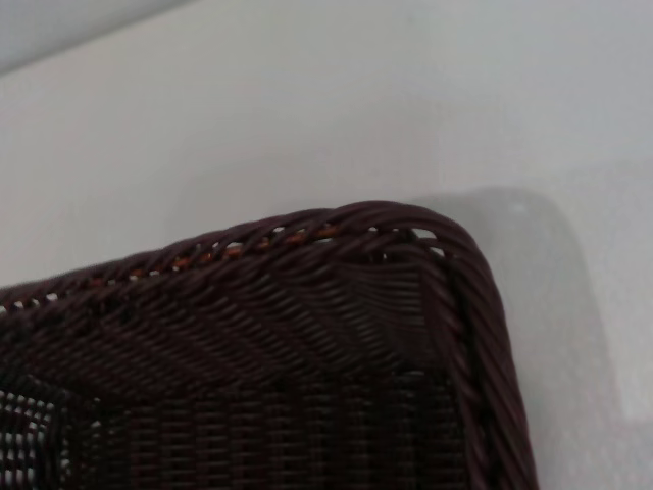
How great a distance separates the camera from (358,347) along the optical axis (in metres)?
0.252

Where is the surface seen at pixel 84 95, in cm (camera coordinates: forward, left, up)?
(43.8, 17.5, 10.6)

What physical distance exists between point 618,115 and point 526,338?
100mm

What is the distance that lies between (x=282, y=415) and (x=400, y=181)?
0.124 metres

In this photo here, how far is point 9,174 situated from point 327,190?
0.270 meters

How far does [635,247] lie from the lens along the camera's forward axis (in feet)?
0.804

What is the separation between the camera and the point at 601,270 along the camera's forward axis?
0.815 ft

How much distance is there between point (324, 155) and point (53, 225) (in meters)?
0.206

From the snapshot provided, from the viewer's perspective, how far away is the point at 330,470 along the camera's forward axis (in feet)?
0.853

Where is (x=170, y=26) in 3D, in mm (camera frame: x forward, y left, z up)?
(413, 108, 146)

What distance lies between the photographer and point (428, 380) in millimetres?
253

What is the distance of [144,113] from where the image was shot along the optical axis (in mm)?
404

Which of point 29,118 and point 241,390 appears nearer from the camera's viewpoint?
point 241,390

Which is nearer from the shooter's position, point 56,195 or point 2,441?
point 2,441

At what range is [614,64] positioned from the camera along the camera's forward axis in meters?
0.265

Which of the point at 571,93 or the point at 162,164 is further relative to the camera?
the point at 162,164

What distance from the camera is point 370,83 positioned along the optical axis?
330 mm

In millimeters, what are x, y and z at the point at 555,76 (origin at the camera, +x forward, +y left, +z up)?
(277, -99, 76)

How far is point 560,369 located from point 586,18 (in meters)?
0.153

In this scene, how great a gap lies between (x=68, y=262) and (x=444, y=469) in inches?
10.90

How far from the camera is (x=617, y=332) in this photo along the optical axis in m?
0.240
